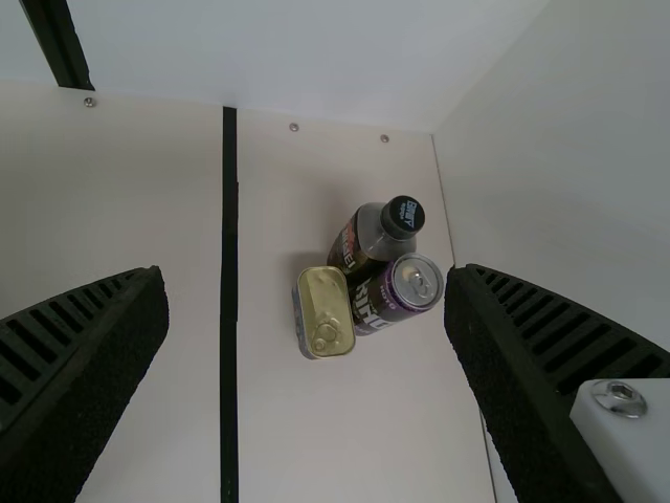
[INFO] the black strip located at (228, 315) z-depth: 18 inches.
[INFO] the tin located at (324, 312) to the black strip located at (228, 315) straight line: 4 inches.
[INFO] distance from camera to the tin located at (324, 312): 18 inches.
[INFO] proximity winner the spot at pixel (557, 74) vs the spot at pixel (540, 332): The spot at pixel (540, 332).
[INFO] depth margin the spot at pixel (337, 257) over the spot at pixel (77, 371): 16 inches.
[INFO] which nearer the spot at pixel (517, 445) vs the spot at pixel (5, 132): The spot at pixel (517, 445).
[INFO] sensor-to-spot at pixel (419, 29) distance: 18 inches.
